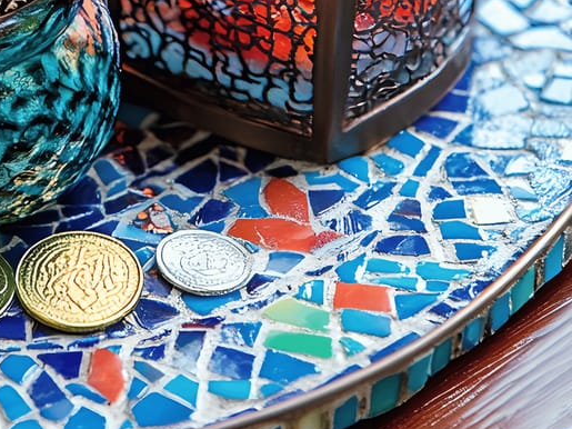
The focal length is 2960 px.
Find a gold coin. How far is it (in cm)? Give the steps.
Location: (79, 282)
Edge pixels: (18, 282), (142, 280)
Size in the image = sqrt((142 - 18)^2 + (282 - 280)^2) = 124 px
Physical size: about 2.5 cm
Distance from the camera = focal length * physical size / size in the image = 2960 * 2.5 / 124 = 59.7 cm
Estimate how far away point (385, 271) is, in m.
0.591
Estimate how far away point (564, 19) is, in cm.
65.2
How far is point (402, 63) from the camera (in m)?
0.617
